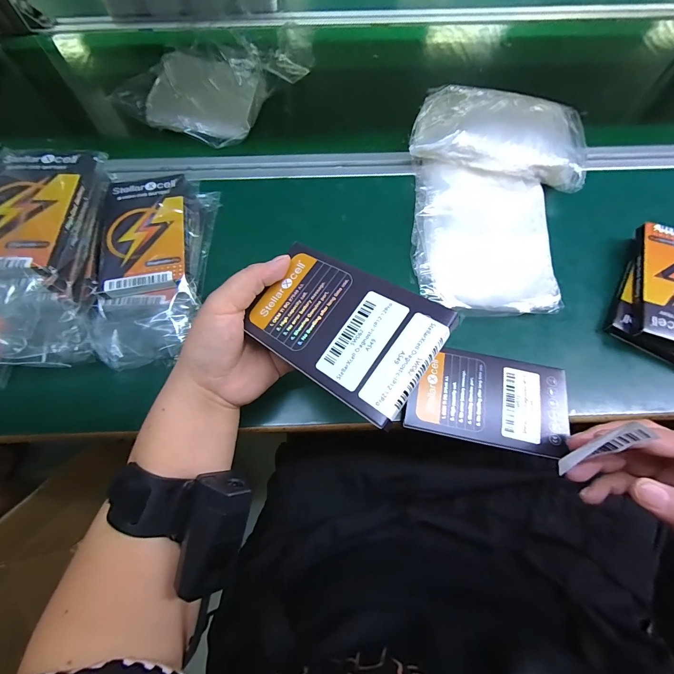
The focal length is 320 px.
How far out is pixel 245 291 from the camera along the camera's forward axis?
0.22 meters

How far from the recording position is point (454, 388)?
0.914 feet

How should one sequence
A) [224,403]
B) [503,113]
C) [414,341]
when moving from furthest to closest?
[503,113], [224,403], [414,341]

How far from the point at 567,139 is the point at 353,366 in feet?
1.29

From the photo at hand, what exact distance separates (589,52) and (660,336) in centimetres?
61.1

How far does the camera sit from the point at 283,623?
0.869ft

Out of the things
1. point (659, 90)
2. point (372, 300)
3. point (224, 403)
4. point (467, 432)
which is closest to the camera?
point (372, 300)

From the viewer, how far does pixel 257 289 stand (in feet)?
0.73

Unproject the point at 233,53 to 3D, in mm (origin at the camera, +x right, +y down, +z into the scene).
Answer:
(-132, -363, 414)

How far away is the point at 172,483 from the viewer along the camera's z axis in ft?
0.68

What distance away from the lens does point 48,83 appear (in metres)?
0.66

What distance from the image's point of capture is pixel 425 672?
0.18 metres

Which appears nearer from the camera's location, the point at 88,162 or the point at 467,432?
the point at 467,432

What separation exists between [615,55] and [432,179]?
56.5 cm

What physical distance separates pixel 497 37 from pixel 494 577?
733 mm

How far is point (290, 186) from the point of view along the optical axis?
0.39 meters

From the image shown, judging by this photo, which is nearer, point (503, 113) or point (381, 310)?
point (381, 310)

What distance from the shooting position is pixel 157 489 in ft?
0.66

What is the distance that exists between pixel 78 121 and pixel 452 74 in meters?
0.78

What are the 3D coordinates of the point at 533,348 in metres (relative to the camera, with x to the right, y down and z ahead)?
(0.188, 0.011, 0.309)

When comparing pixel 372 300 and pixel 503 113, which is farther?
pixel 503 113

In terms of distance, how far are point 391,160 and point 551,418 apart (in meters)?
0.34

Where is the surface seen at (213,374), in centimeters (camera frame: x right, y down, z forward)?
(-8.3, 2.5, 21.6)
